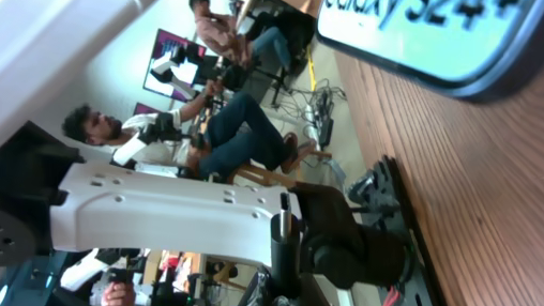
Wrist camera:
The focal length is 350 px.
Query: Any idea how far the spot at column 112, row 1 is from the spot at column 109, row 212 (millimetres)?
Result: Close to 153 mm.
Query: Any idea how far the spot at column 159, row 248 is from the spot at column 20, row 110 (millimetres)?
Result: Close to 140 mm.
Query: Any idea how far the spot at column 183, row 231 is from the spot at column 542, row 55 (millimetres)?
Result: Close to 281 mm.
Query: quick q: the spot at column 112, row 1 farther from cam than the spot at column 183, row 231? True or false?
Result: false
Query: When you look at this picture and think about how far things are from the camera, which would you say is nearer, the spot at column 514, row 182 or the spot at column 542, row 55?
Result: It's the spot at column 542, row 55.
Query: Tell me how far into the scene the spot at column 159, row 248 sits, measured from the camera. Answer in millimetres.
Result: About 293 mm.
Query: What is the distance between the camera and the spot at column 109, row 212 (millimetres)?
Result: It's 270 mm away.
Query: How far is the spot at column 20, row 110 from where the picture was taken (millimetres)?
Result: It's roughly 221 mm from the lens.
